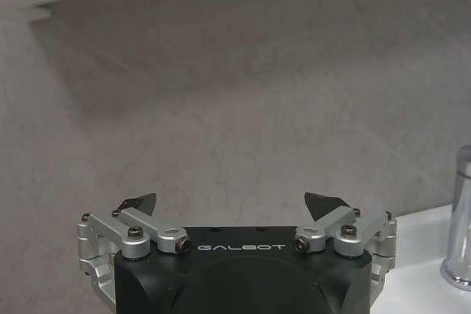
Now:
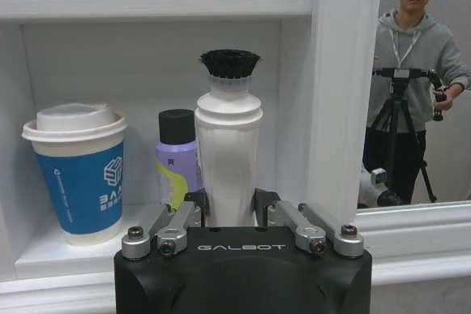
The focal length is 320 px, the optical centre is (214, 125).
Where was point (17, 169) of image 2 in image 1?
out of view
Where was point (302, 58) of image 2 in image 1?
out of view
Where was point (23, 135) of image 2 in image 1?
out of view
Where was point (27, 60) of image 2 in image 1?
out of view
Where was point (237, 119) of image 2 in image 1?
out of view
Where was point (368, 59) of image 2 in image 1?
out of view
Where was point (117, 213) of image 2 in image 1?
out of view
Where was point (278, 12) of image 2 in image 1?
out of view
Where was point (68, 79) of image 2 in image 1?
out of view
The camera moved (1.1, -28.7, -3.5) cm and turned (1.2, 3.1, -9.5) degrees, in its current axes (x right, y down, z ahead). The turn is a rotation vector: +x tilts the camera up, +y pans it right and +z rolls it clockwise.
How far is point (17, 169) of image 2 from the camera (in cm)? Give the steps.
Match in image 1: out of view, so can't triangulate
Depth ≈ 29.0 cm
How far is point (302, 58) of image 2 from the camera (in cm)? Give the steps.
Match in image 1: out of view, so can't triangulate
Depth ≈ 27.9 cm
